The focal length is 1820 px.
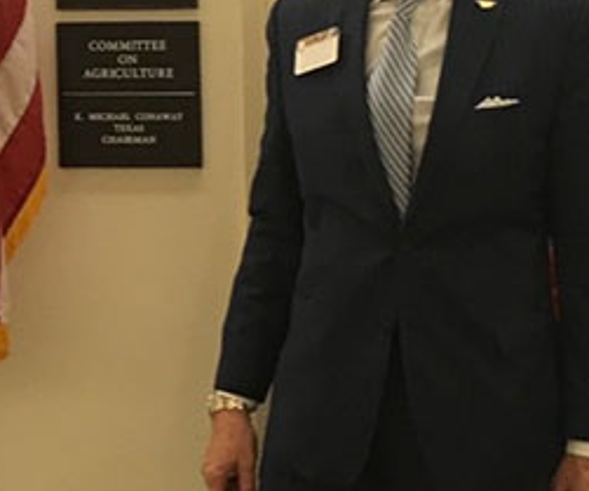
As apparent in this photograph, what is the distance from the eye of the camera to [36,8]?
2.61m

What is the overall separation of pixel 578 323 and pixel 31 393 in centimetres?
90

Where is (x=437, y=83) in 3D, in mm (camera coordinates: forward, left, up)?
(2119, -166, 187)

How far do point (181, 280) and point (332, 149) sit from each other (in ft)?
1.72

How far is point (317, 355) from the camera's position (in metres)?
2.16

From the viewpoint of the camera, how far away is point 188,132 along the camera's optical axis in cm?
257

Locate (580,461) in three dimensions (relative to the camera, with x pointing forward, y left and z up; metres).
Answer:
(2.10, -0.33, -0.25)

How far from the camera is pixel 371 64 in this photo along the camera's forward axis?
216 centimetres

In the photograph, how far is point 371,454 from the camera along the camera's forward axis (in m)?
2.18

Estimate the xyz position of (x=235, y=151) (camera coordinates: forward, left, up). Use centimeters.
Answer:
(257, 8, 13)

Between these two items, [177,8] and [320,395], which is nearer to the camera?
[320,395]

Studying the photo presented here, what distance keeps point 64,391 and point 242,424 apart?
0.43 m

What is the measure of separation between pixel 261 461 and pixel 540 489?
36 cm

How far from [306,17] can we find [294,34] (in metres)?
0.02

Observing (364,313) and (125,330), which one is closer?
(364,313)

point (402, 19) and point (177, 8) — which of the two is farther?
point (177, 8)

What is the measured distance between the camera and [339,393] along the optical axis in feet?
7.04

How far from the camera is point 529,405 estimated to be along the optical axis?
2.12 m

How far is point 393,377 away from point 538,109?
0.36 m

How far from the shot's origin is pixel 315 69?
219 centimetres

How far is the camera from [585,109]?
82.7 inches
